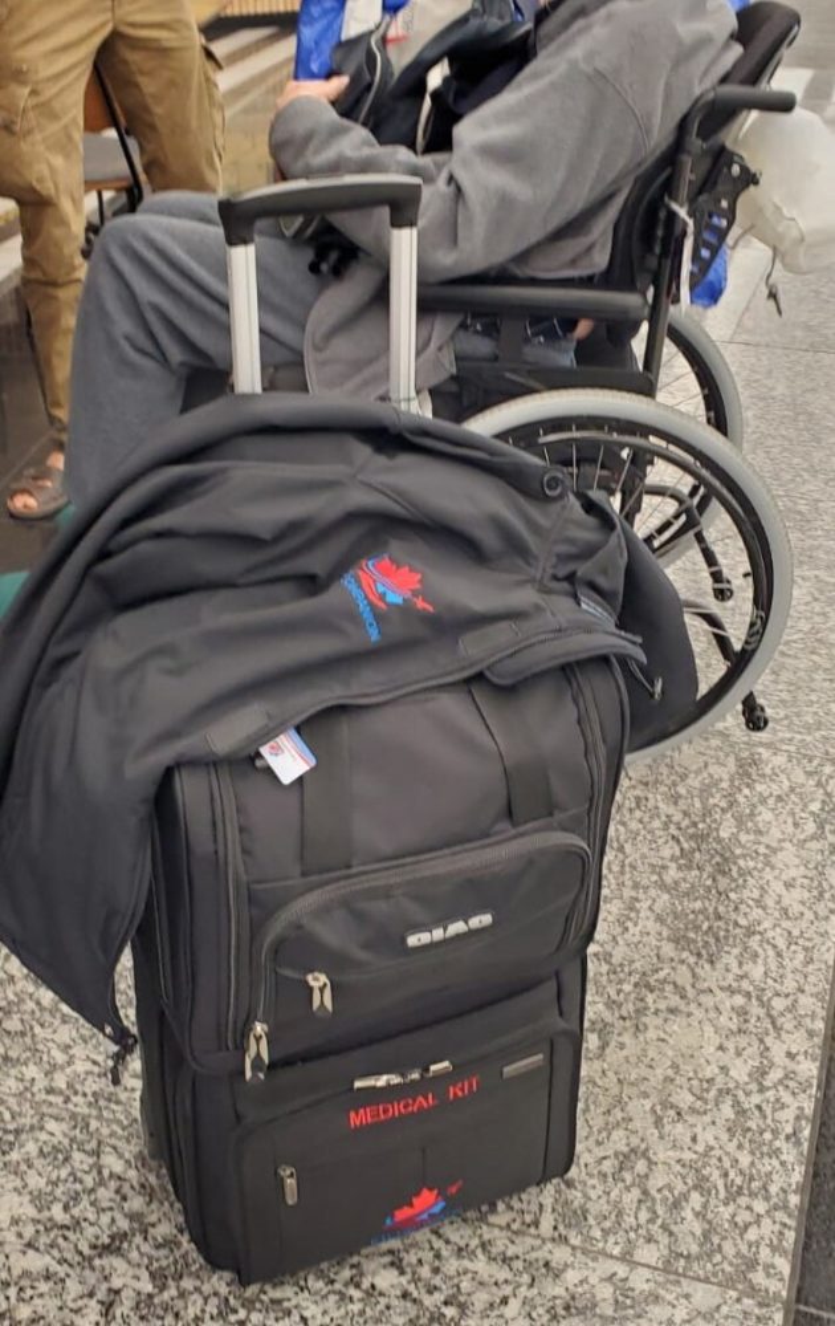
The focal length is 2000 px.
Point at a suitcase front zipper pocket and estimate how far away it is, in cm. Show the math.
Location: (414, 936)
Opposite edges: (252, 1000), (589, 867)
Apparent size = sqrt((589 - 252)**2 + (1000 - 867)**2) = 362 px
True size ~ 33.7 cm
Distance = focal length * true size / apparent size = 2000 * 33.7 / 362 = 186.2 cm
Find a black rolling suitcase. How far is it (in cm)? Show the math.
Location: (373, 934)
Opposite edges: (317, 1260), (412, 186)
Apparent size = sqrt((412 - 317)**2 + (1260 - 186)**2) = 1078 px
True size ~ 102.3 cm
Distance = focal length * true size / apparent size = 2000 * 102.3 / 1078 = 189.8 cm
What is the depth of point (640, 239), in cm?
247.6
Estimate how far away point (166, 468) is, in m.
1.937
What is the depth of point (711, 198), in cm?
251.2
